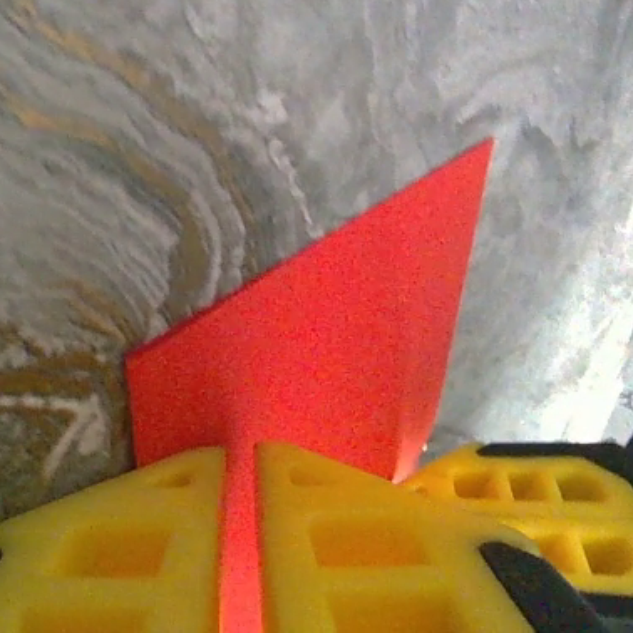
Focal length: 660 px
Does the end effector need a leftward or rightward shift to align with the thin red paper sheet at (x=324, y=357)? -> right
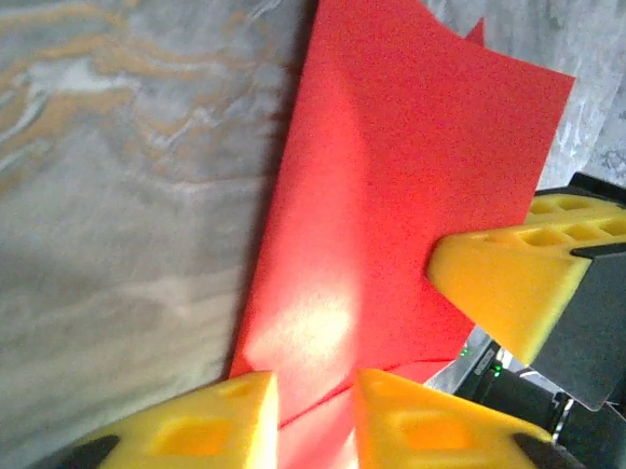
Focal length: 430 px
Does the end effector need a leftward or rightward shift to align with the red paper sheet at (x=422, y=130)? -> right
